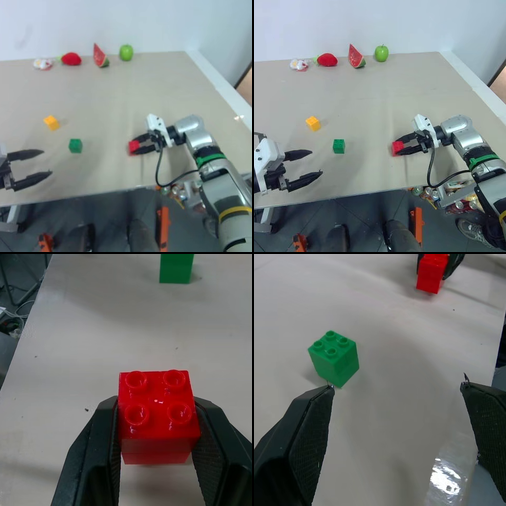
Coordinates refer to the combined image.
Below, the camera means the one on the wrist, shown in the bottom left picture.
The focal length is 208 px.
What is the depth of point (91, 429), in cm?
6.9
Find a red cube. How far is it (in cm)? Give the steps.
Location: (159, 415)
Edge pixels: (119, 418), (196, 415)
Size in pixels = √((196 - 119)² + (418 - 415)²) = 77 px
True size ≈ 2.9 cm
Distance from the camera = focal length · true size / size in pixels = 208 · 2.9 / 77 = 7.8 cm
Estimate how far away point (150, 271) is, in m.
0.220
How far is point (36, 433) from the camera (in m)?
0.130
